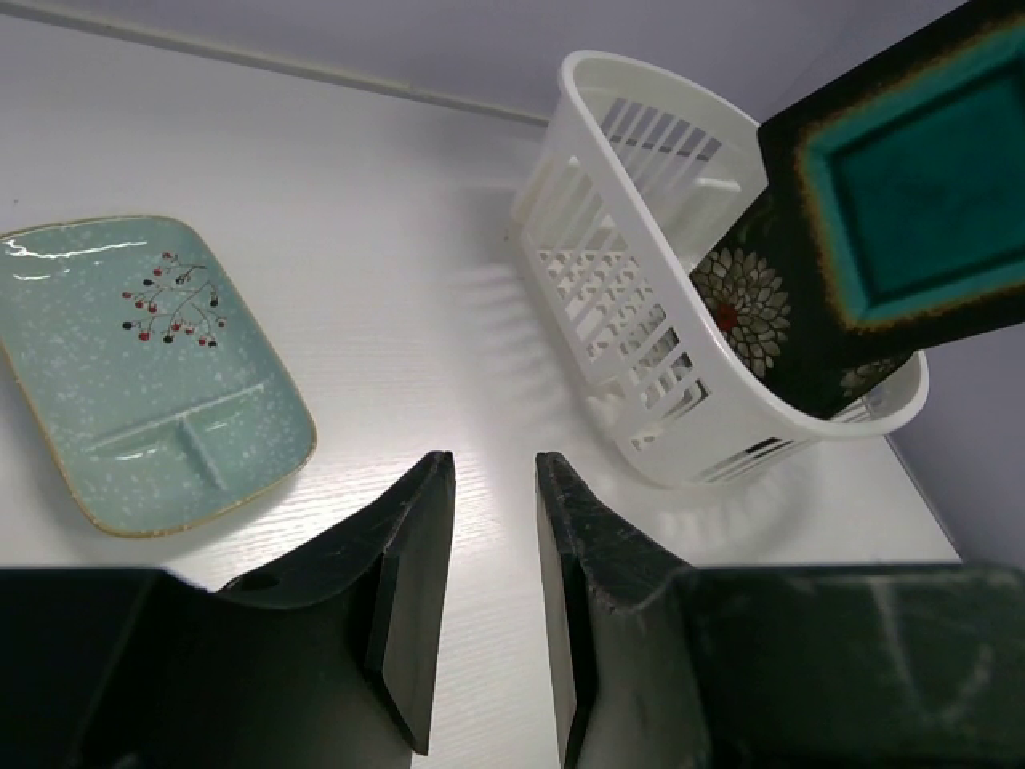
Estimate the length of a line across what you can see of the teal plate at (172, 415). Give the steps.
Actual span ≈ 13.1 cm
Edges: (34, 412), (246, 310)
Span in the image = sqrt((246 - 34)^2 + (412 - 310)^2) = 235 px
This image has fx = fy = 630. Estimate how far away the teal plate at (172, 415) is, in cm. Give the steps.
Distance from the camera = focal length * actual span / span in the image = 630 * 13.1 / 235 = 35.1 cm
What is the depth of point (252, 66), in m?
0.589
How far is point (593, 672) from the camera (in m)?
0.053
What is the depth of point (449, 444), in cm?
46.0
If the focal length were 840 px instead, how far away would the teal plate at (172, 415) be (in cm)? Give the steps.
Distance from the camera = focal length * actual span / span in the image = 840 * 13.1 / 235 = 46.8 cm
